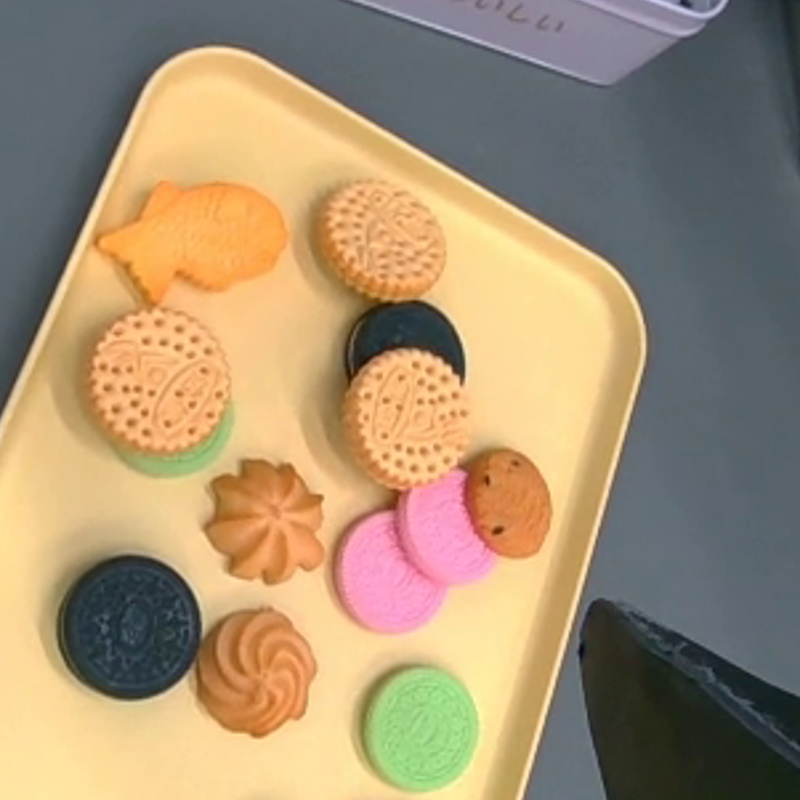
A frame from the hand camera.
Looking from the camera, where would a wedge on the brown cookie near (x=508, y=495) stop it from drifting sideways into the round tan cookie near (x=378, y=235), right or left? left
If the robot exchanged the positions of the brown cookie near (x=508, y=495) and the round tan cookie near (x=378, y=235), would the brown cookie near (x=508, y=495) appear on the right or left of the round tan cookie near (x=378, y=235)? left
